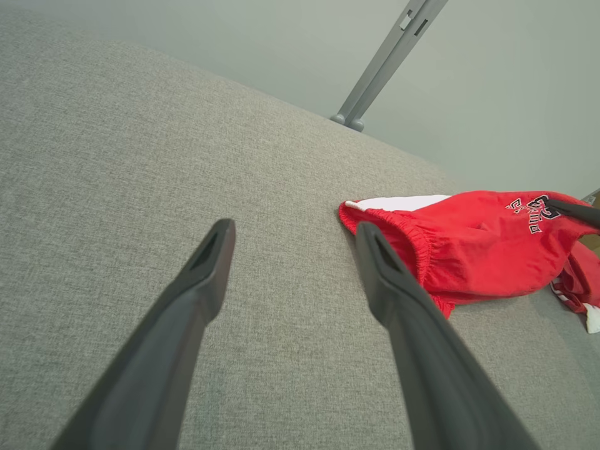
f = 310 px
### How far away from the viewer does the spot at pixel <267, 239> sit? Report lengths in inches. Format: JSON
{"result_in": 9.3}

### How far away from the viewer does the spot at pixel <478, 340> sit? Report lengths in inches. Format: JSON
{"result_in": 11.3}

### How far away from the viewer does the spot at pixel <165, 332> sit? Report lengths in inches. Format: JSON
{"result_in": 2.6}

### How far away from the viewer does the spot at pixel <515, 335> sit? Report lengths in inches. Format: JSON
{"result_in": 12.5}

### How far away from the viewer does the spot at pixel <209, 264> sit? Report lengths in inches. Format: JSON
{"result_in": 3.4}

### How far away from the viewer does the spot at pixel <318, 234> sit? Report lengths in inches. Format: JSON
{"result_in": 10.4}

